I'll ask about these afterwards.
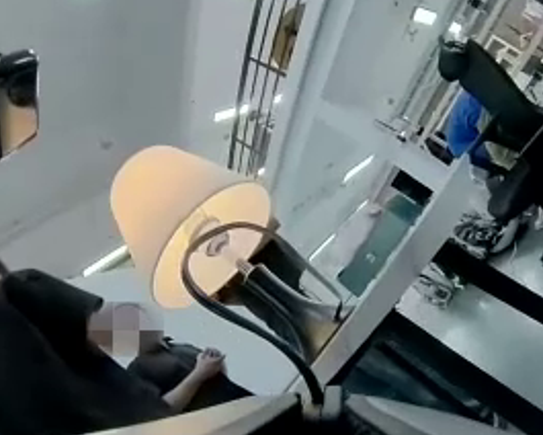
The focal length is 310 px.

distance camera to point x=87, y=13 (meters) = 3.6
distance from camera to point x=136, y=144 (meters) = 5.3
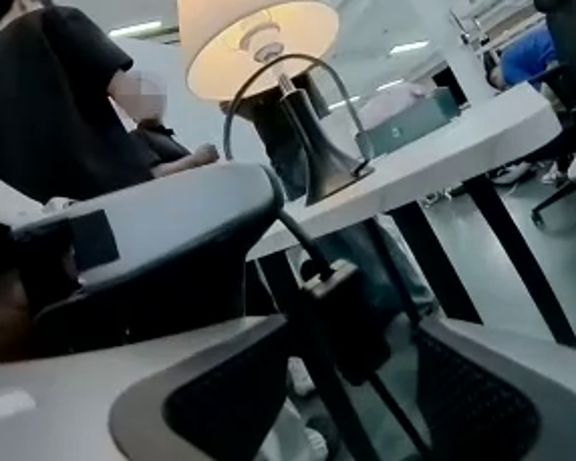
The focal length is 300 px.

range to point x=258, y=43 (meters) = 0.3
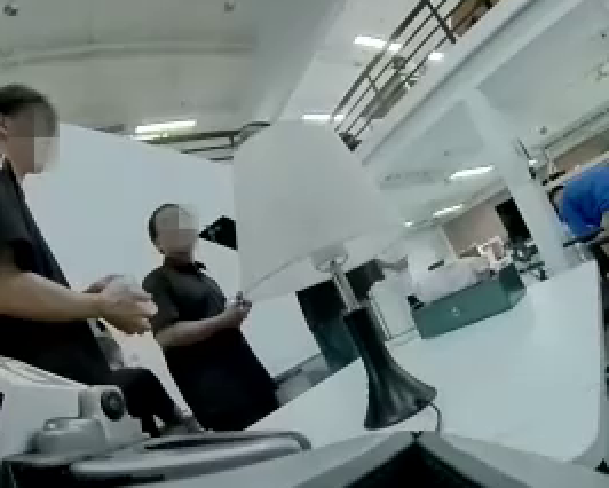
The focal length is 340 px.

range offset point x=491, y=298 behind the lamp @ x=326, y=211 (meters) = 0.3
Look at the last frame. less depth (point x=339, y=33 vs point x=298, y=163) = point x=298, y=163
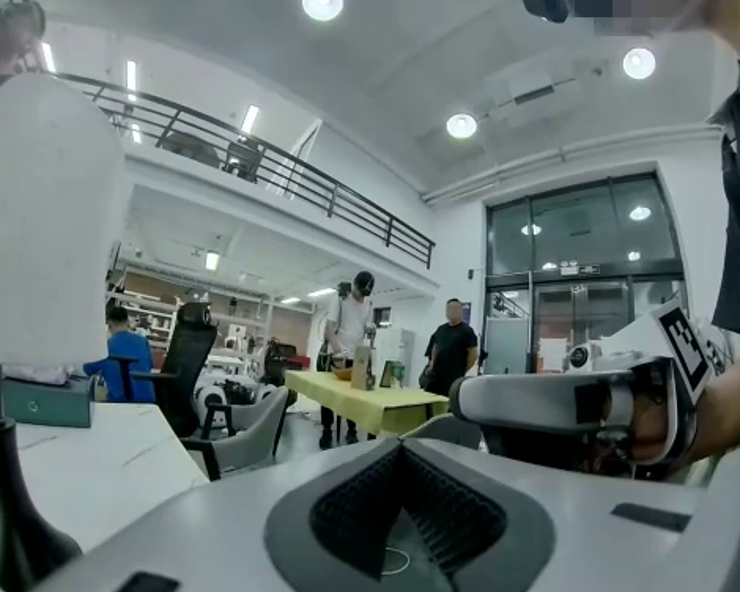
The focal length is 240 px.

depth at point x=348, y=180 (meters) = 4.5
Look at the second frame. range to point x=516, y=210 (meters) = 1.5
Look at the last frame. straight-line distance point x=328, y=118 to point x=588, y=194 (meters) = 5.4
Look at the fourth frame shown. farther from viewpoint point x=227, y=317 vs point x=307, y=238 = point x=307, y=238
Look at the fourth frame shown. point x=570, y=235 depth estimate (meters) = 3.7
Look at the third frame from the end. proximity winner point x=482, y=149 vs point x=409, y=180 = point x=482, y=149
